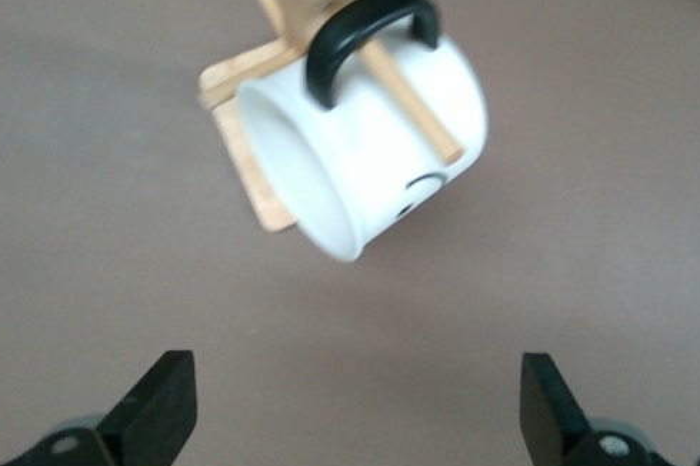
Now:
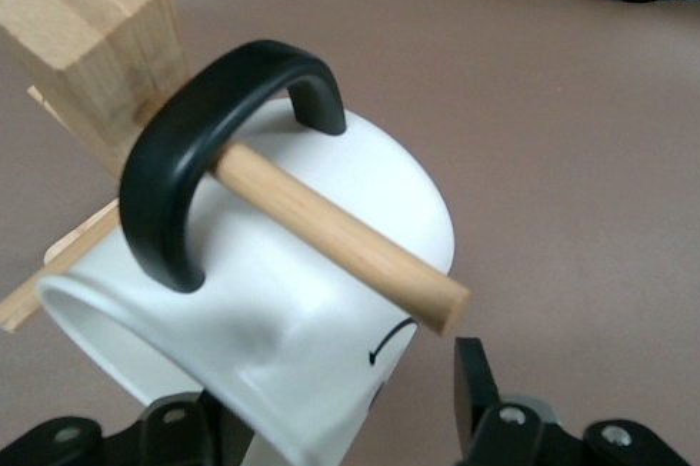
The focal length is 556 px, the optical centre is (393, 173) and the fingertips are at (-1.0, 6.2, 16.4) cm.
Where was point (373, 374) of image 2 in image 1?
[405, 195]
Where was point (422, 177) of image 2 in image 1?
[476, 90]
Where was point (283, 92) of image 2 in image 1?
[410, 16]
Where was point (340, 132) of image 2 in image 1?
[432, 52]
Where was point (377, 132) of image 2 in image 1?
[458, 53]
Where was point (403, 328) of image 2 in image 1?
[431, 178]
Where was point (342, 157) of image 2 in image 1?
[428, 63]
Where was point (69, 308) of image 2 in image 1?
[254, 102]
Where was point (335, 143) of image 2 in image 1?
[426, 53]
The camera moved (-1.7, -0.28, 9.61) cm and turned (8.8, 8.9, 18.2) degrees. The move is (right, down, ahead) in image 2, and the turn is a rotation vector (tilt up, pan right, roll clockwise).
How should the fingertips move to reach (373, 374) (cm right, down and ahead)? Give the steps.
In image 1: (405, 195)
Lens distortion: small
With the camera's turn undone = (405, 195) rotated by (-8.8, -8.9, -18.2) degrees = (339, 290)
Shift in y = 290 − 374 = -84 px
Pixels from centre = 290 − 173 = 117 px
Depth = (focal length × move down − pixels from centre × move ahead) / shift = (556 × (-0.28) − 117 × 9.61) / (-84) = (-155.68 − 1124.37) / (-84) = -1280.05 / (-84) = 15.2 cm
Right of the camera = (x − centre x) × depth / focal length = (373 − 393) × 15.2 / 556 = -0.5 cm
Down from the camera = (y − centre y) × depth / focal length = (374 − 173) × 15.2 / 556 = 5.5 cm
From the fingertips = (right, down, depth) − fingertips = (-0.5, 5.5, 15.2) − (-1.0, 6.2, 16.4) = (0.5, -0.7, -1.2) cm
Is that point where the fingertips would close? yes
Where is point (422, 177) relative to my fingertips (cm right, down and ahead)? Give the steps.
In image 1: (476, 90)
Lens distortion: small
With the camera's turn undone = (476, 90) rotated by (-8.8, -8.9, -18.2) degrees = (374, 167)
Shift in x = 374 − 422 = -48 px
Pixels from centre = 374 − 393 = -19 px
Depth = (focal length × move right − pixels from centre × move ahead) / shift = (556 × (-1.7) − (-19) × 9.61) / (-48) = (-945.2 − (-182.59)) / (-48) = -762.61 / (-48) = 15.9 cm
Right of the camera = (x − centre x) × depth / focal length = (422 − 393) × 15.9 / 556 = 0.8 cm
Down from the camera = (y − centre y) × depth / focal length = (177 − 173) × 15.9 / 556 = 0.1 cm
From the fingertips = (right, down, depth) − fingertips = (0.8, 0.1, 15.9) − (-1.0, 6.2, 16.4) = (1.8, -6.1, -0.5) cm
Is that point where the fingertips would close? no
